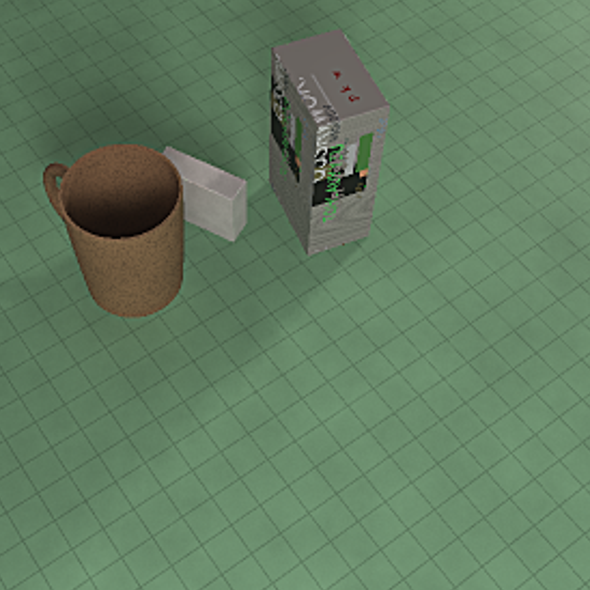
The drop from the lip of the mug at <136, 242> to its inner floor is 10.7cm.
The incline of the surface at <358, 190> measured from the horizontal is 90°.
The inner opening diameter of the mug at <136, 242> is 8.3cm.
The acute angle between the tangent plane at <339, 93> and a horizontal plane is 0°.
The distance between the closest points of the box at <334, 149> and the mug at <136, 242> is 9.2cm.
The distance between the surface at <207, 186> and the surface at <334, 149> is 11.9cm.
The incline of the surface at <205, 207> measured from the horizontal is 90°.
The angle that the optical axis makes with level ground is 58°.
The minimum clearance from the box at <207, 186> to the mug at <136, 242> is 2.5cm.
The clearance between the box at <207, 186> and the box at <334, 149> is 3.3cm.
